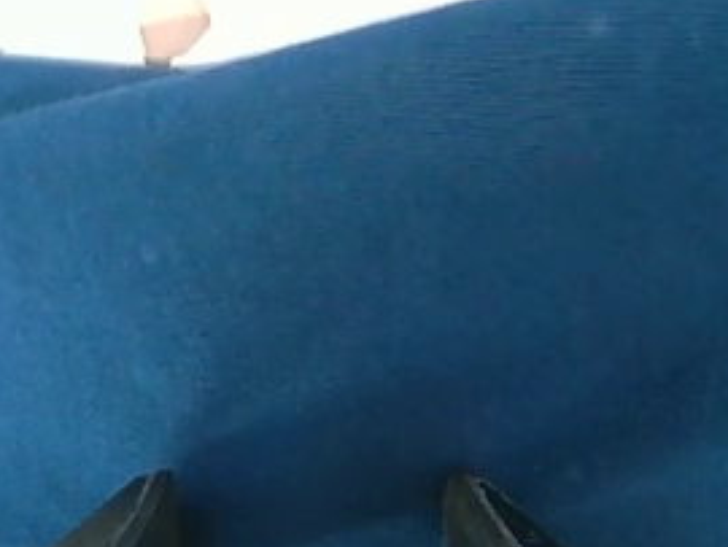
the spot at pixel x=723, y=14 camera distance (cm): 11.5
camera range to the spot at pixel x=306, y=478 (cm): 15.0
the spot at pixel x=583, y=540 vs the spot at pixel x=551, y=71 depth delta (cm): 2.6
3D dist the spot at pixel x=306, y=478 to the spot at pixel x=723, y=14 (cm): 8.1
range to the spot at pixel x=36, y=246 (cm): 14.3
